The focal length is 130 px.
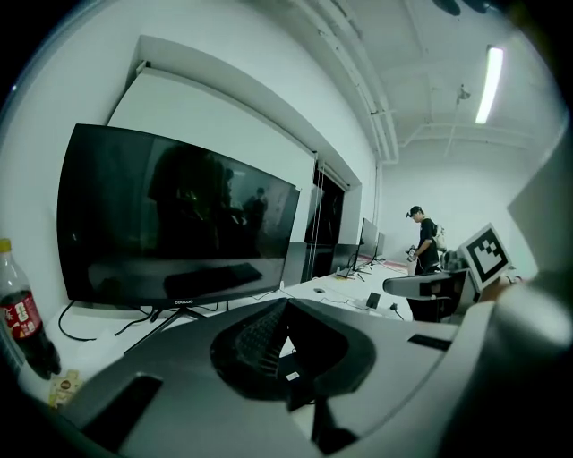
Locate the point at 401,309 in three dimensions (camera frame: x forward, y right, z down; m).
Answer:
(0.499, 0.580, 0.399)

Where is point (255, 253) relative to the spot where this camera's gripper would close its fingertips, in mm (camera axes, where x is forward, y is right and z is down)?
(269, -96, 14)

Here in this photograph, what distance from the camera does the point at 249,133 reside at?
0.66 metres

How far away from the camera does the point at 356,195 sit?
1.61 meters

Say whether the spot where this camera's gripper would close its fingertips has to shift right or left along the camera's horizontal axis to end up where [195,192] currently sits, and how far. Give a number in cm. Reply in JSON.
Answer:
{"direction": "left", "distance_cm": 20.1}

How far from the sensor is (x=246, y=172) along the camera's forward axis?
1.047 feet

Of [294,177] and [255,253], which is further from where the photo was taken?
[294,177]

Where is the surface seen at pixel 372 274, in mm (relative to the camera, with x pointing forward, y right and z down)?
(1147, 838, 429)

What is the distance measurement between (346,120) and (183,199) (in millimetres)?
1777

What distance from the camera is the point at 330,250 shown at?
166.2cm

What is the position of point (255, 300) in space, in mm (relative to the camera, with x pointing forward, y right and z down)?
(527, -130, 297)

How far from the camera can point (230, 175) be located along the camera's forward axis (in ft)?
0.97

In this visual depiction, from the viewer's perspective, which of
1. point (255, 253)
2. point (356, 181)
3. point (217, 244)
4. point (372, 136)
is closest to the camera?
point (217, 244)

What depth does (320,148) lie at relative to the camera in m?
1.03

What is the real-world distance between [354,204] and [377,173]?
1.46m

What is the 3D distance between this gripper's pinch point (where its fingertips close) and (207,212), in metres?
0.27

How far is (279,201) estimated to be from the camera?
402 millimetres

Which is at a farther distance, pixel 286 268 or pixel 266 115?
pixel 266 115

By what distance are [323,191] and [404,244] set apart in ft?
6.43

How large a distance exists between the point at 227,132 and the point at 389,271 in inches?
75.81

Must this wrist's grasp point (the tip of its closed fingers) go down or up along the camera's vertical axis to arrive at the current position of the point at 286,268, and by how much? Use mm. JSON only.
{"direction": "down", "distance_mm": 138}

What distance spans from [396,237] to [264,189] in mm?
2826

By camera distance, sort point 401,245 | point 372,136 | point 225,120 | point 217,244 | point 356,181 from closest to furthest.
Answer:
point 217,244
point 225,120
point 356,181
point 372,136
point 401,245

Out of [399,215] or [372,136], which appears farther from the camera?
[399,215]

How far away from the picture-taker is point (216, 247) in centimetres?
30.3

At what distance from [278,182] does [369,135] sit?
102.36 inches

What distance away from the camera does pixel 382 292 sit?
0.70 m
